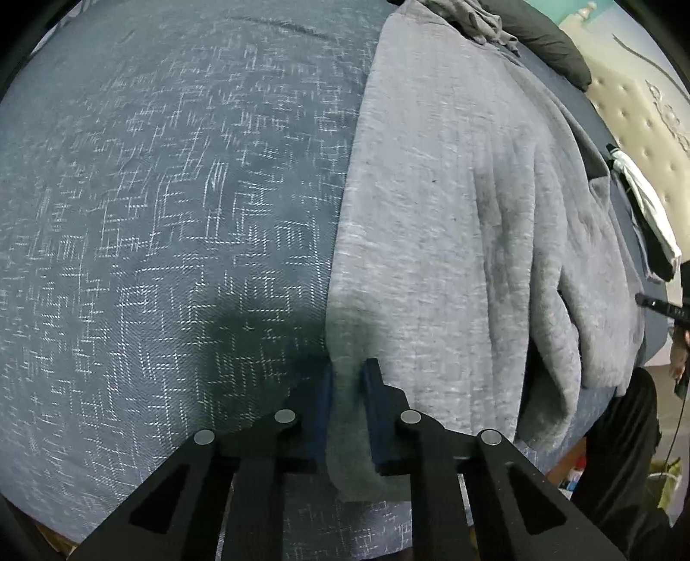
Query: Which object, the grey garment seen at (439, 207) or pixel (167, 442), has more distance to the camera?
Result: the grey garment seen at (439, 207)
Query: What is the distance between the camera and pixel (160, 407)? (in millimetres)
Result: 107 mm
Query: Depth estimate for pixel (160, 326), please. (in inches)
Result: 4.5 in
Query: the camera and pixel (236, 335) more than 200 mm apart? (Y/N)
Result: N
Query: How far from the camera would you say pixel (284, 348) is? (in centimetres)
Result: 13.2 cm
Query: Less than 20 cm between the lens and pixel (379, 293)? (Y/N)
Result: Y
